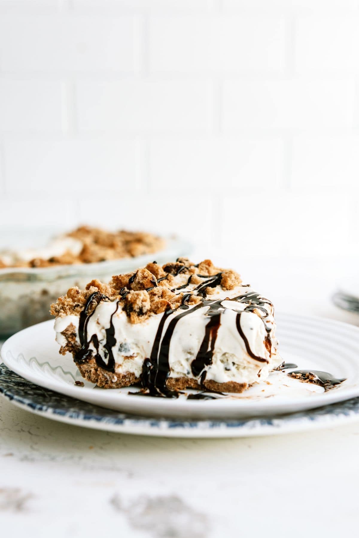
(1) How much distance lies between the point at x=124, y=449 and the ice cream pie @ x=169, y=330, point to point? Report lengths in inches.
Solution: About 3 in
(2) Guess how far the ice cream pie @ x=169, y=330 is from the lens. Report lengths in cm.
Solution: About 42 cm
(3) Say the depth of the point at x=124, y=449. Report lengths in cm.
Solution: About 37 cm
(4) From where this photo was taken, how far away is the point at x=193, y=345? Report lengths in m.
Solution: About 0.42 m
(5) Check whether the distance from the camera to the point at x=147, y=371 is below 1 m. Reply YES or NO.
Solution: YES
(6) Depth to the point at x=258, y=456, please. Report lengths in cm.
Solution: About 37 cm
